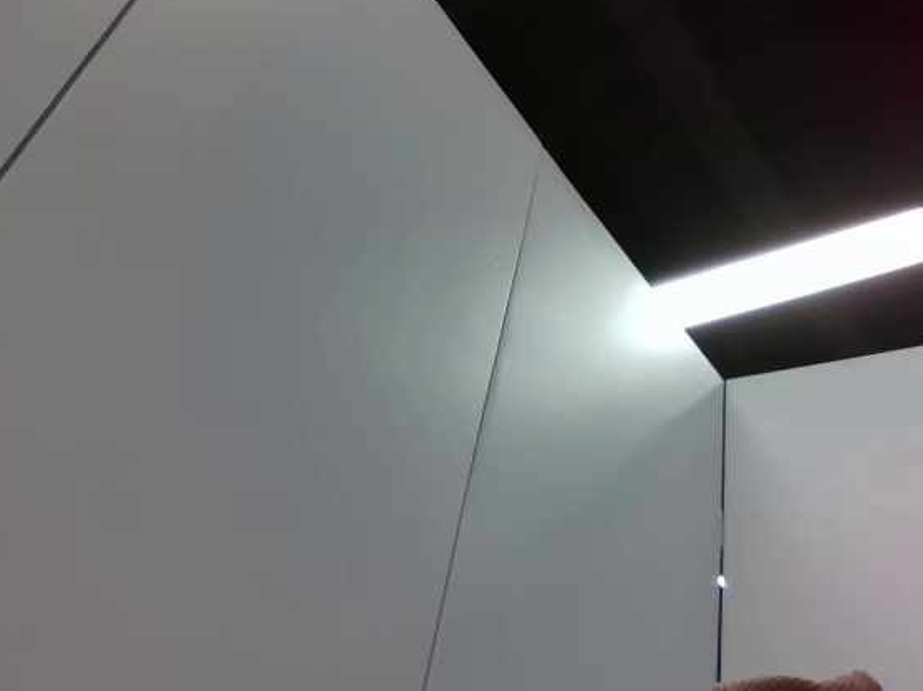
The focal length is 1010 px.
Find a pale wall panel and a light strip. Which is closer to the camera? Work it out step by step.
Pale wall panel: at (196, 395), depth ≈ 57.9 cm
Light strip: at (807, 269), depth ≈ 307.5 cm
Comparison: 57.9 < 307.5
Closer: pale wall panel
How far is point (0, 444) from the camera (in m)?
0.481
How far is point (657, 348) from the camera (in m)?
1.120
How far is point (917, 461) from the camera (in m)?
1.019
